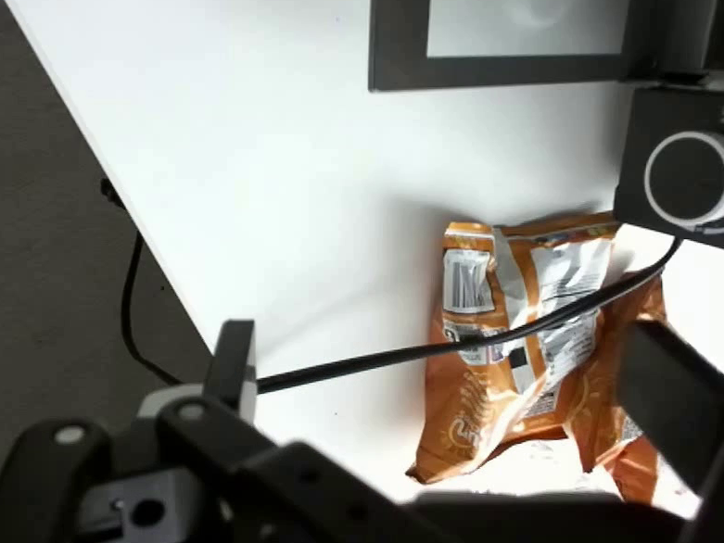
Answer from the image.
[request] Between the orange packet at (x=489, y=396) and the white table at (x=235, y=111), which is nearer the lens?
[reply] The white table.
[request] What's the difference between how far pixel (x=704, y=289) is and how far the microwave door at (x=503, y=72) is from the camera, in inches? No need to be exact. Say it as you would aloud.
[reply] Seven inches.
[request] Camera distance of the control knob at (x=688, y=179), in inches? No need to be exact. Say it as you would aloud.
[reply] Thirteen inches.
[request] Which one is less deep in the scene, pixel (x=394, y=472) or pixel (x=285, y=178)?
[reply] Pixel (x=285, y=178).
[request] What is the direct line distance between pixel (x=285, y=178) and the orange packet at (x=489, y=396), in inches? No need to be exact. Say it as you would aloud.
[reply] Six inches.
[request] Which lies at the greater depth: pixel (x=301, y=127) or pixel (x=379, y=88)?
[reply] Pixel (x=301, y=127).
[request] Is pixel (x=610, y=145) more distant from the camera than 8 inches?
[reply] Yes.
